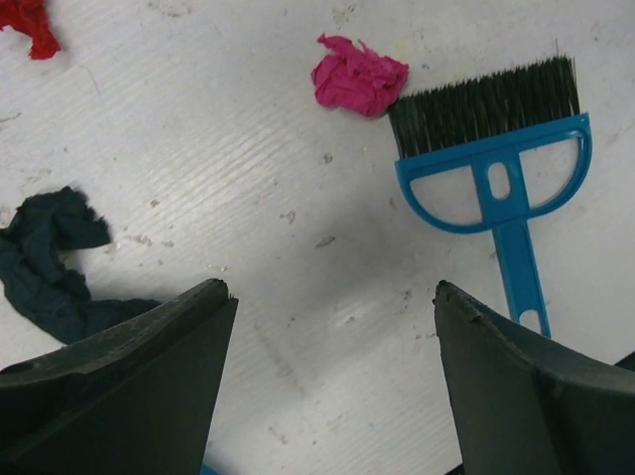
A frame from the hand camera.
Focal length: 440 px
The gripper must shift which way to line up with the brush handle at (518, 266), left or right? right
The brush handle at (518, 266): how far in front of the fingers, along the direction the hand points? 6.4 cm
